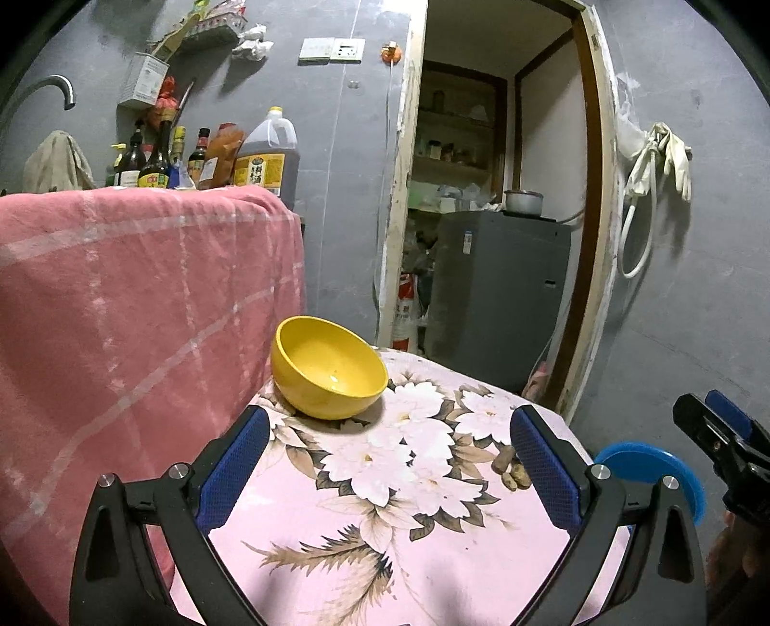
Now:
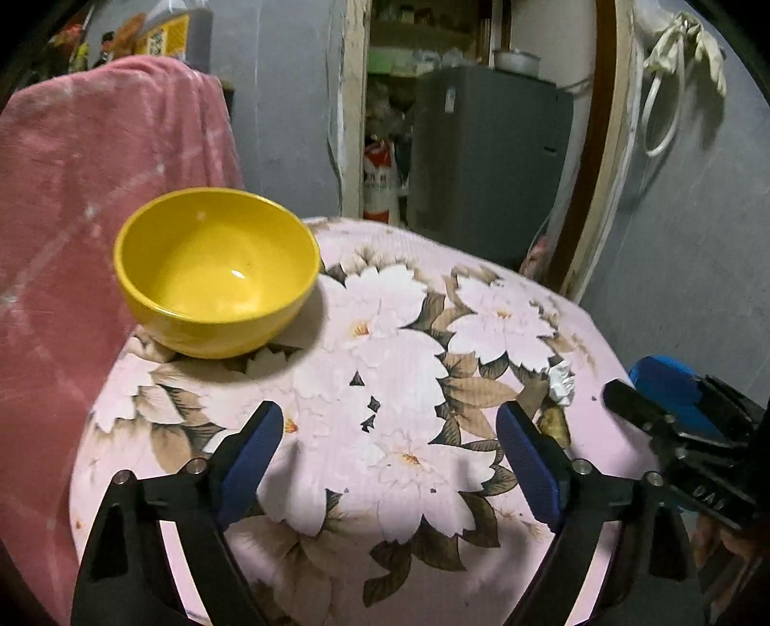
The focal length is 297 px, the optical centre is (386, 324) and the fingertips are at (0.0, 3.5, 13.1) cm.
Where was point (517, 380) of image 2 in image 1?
[496, 449]
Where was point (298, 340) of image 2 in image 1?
[369, 418]
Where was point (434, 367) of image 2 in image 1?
[447, 439]
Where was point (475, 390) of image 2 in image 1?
[471, 453]
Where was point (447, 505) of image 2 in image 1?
[453, 504]
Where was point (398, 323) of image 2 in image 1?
[426, 415]
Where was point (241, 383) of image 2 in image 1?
[337, 434]
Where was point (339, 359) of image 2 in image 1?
[392, 431]
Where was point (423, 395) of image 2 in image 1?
[440, 452]
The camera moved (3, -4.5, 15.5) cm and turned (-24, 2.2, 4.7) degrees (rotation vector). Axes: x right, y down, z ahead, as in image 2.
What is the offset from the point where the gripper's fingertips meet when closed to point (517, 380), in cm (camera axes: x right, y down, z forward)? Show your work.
In image 1: (496, 449)
Lens distortion: too large to triangulate
Depth by eye ≈ 20.9 cm
Right of the camera ≈ 10.0 cm
Down from the camera ≈ 4.3 cm
From the fingertips = (right, down, depth) - fingertips = (10.0, 4.3, 20.9) - (0.0, 3.5, 13.1) = (10.0, 0.8, 7.8) cm
Would closing now pinch that exact spot? no
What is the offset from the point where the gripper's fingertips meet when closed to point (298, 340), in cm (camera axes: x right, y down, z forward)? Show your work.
In image 1: (369, 418)
Lens distortion: small
With the camera's turn undone = (369, 418) rotated by (24, -2.2, -4.7) degrees = (361, 292)
Disparity in x = 361 - 298 = 63 px
Pixels from centre = 361 - 386 = -25 px
Depth = (focal length * move right - pixels from centre * move ahead) / disparity = (297 * 3 - (-25) * 15.5) / 63 = (891 - (-387.5)) / 63 = 1278.5 / 63 = 20.3 cm
Right of the camera ≈ -6.2 cm
Down from the camera ≈ 1.2 cm
From the fingertips = (right, down, depth) - fingertips = (-6.2, 1.2, 20.3) - (0.0, 3.5, 13.1) = (-6.2, -2.3, 7.2) cm
Would closing now pinch that exact spot? no
